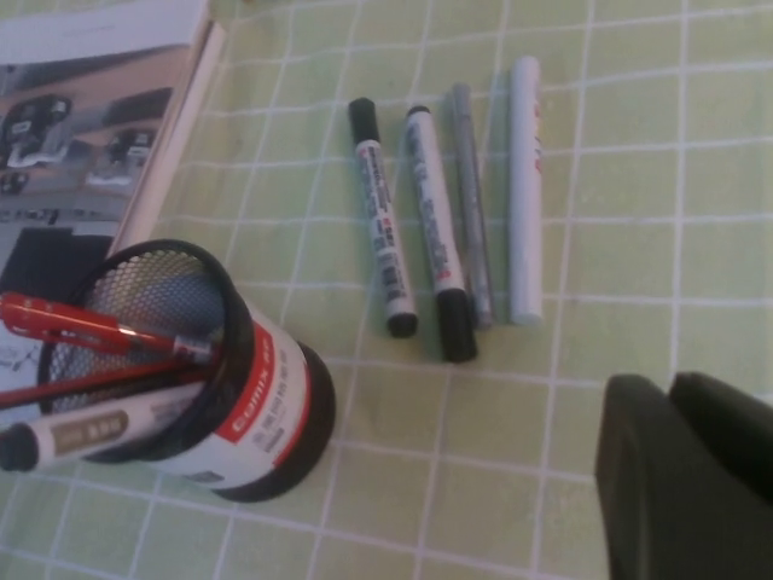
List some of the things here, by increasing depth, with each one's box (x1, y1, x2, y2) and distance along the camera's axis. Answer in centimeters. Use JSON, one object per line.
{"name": "white marker", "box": [0, 382, 203, 471], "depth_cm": 23.7}
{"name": "red pen", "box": [0, 292, 217, 365], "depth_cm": 28.9}
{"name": "black mesh pen holder", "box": [39, 239, 335, 501], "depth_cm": 29.7}
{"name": "white marker", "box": [407, 106, 477, 362], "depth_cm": 33.0}
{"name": "white marker", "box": [348, 98, 418, 338], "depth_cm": 34.4}
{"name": "white marker", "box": [508, 57, 542, 325], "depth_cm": 34.4}
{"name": "gray pen", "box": [452, 83, 494, 330], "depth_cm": 34.9}
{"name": "magazine", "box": [0, 0, 215, 390], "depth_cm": 48.4}

